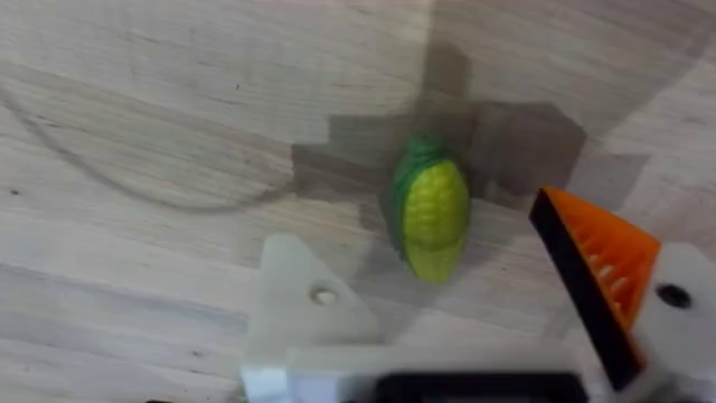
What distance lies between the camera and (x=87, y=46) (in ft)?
0.57

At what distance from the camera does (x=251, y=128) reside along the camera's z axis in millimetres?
192

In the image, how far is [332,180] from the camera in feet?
0.68

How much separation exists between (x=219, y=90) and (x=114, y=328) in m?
0.18

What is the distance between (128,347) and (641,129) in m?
0.33

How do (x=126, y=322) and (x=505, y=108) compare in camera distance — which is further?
(x=126, y=322)

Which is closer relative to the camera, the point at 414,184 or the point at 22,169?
the point at 414,184

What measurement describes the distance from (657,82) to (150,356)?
0.33 m

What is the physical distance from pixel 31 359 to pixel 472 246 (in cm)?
31.1

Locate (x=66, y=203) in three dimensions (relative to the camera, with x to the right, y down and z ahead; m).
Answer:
(-0.153, -0.001, 0.216)

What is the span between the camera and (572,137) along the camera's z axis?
0.19m

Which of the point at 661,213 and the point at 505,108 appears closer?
the point at 505,108

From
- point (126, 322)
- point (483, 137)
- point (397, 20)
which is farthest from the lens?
point (126, 322)

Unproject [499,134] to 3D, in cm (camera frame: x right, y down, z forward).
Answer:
(6.8, -3.3, 19.0)

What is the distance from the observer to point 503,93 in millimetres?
180

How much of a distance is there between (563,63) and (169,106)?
6.89 inches

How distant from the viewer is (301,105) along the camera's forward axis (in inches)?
7.31

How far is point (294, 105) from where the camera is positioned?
186mm

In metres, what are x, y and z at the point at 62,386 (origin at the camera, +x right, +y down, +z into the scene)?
(-0.218, 0.135, 0.304)

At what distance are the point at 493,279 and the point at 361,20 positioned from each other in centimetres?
15.9

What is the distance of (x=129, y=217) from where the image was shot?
22.0cm

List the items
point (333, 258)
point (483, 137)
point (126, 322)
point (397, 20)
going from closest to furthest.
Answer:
point (397, 20) < point (483, 137) < point (333, 258) < point (126, 322)

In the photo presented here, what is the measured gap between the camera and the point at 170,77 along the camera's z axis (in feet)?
0.59
